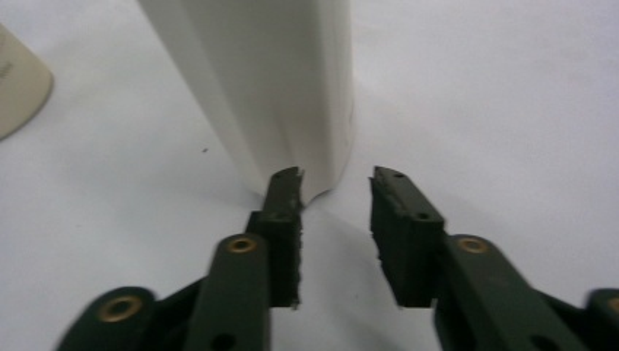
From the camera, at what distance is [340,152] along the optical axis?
5.27 inches

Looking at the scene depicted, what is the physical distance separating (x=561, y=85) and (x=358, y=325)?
5.91 inches

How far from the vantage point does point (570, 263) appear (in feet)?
0.380

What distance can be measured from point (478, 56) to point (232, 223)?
0.155 meters

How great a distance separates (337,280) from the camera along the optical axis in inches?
4.91

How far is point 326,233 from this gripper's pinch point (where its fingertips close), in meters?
0.029

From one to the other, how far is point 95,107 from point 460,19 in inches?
8.95

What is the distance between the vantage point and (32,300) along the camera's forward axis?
13.8 centimetres

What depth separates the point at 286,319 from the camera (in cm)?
12.0

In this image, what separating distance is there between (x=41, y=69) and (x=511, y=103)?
10.94 inches

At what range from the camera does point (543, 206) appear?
0.127 metres

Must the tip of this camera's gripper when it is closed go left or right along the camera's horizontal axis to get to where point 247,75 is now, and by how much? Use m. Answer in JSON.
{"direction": "left", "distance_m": 0.026}

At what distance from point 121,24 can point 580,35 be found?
29.5 centimetres

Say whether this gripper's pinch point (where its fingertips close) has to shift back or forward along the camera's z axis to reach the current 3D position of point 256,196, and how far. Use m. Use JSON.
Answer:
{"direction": "forward", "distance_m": 0.036}

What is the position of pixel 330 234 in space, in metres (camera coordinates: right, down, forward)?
(0.009, 0.025, 0.134)

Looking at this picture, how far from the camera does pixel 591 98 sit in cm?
14.9

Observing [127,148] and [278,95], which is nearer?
[278,95]

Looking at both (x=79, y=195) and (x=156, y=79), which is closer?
(x=79, y=195)

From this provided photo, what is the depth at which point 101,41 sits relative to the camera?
228mm

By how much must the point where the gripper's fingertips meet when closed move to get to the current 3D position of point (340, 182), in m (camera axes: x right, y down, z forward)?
(0.006, -0.003, 0.033)

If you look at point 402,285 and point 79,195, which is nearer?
point 402,285

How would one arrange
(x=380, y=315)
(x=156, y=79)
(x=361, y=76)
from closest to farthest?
1. (x=380, y=315)
2. (x=361, y=76)
3. (x=156, y=79)

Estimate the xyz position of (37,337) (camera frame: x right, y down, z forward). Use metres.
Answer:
(-0.112, 0.067, 0.130)

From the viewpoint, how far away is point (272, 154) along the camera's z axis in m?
0.105

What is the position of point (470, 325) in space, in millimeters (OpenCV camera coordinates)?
(28, 26, 55)

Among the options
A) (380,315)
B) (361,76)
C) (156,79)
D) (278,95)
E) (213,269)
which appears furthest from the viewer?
(156,79)
